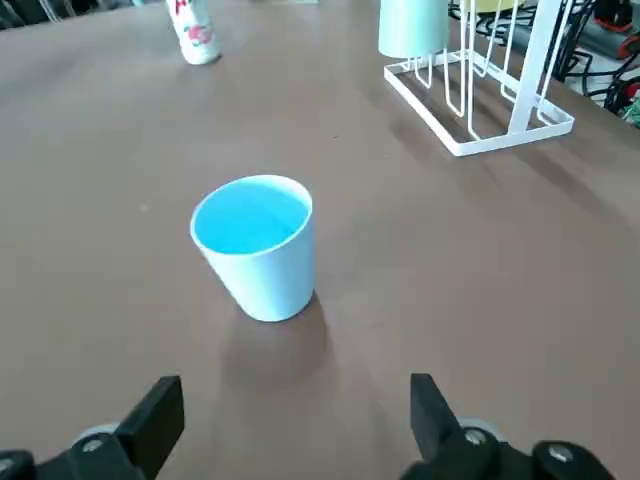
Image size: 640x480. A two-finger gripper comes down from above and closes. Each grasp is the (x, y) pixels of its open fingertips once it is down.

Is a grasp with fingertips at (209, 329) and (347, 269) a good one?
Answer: No

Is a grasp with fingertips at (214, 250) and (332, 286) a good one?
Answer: No

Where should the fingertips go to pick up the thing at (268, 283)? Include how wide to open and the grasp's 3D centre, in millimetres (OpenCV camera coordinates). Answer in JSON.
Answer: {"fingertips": [[194, 264], [324, 223]], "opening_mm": 90, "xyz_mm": [-40, 1, 258]}

